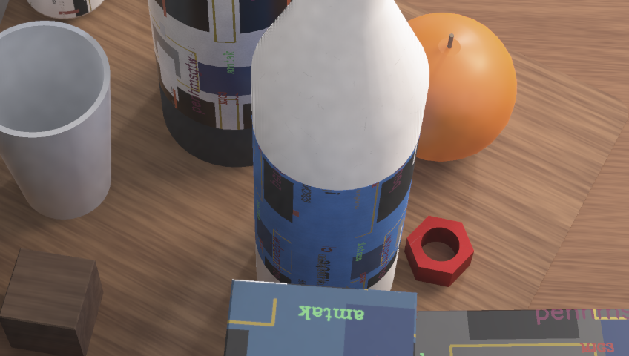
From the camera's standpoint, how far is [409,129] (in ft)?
1.789

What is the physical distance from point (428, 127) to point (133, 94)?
0.602 ft

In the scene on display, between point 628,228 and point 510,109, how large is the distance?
98 mm

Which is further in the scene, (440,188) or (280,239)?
(440,188)

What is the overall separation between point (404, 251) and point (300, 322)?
0.243m

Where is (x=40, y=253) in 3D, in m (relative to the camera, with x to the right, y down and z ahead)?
(-0.141, 0.039, 0.665)

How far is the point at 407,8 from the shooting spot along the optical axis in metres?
0.802

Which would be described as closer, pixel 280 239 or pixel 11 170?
pixel 280 239

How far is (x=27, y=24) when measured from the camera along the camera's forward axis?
2.170 ft

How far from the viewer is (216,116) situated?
69.7 cm

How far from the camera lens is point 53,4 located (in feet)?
2.541

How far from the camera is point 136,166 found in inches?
29.11

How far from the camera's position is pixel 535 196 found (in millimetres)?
737

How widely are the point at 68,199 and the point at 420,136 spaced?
7.61 inches

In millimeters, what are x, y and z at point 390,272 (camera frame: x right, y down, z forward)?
(40, 49, 673)

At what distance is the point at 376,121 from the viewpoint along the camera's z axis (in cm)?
52.7

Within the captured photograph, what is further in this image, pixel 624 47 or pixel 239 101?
pixel 624 47
